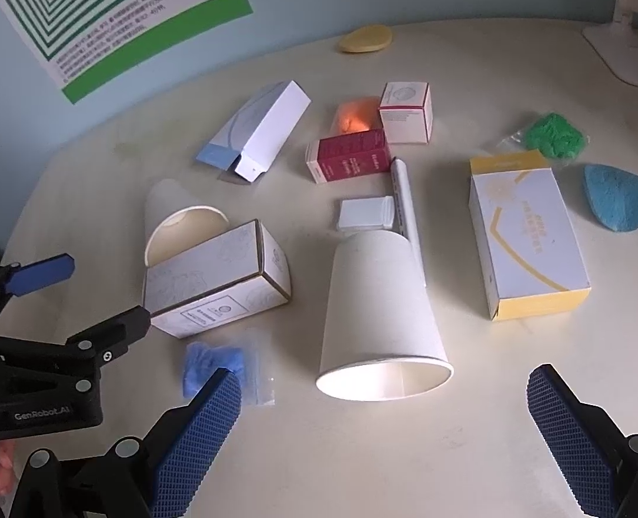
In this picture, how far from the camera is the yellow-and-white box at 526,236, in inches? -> 7.5 in
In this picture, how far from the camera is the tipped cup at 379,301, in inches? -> 7.1 in
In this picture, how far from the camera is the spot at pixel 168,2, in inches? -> 17.3 in
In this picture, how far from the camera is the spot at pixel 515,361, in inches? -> 7.5 in
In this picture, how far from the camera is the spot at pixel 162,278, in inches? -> 10.3 in
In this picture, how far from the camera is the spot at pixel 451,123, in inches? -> 12.0 in
